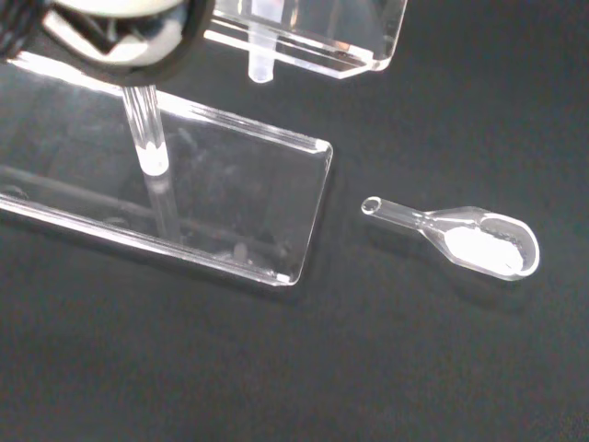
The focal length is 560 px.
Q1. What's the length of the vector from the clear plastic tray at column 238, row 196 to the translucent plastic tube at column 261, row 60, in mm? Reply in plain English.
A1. The estimated distance from the translucent plastic tube at column 261, row 60 to the clear plastic tray at column 238, row 196 is 122mm.

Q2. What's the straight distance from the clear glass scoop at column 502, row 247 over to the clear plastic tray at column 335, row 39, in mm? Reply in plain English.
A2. The real-world distance between the clear glass scoop at column 502, row 247 and the clear plastic tray at column 335, row 39 is approximately 217mm.

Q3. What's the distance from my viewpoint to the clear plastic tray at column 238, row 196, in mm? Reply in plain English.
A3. In camera coordinates, the clear plastic tray at column 238, row 196 has a depth of 333mm.

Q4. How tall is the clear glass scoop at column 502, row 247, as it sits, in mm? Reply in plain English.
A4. The clear glass scoop at column 502, row 247 rises 17mm from the table.

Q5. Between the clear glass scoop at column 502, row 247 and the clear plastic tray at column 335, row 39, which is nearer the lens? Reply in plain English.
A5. Measured from the camera, the closer of the clear plastic tray at column 335, row 39 and the clear glass scoop at column 502, row 247 is the clear plastic tray.

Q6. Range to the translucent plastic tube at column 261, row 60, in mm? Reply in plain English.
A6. From where the picture was taken, the translucent plastic tube at column 261, row 60 is about 223mm away.

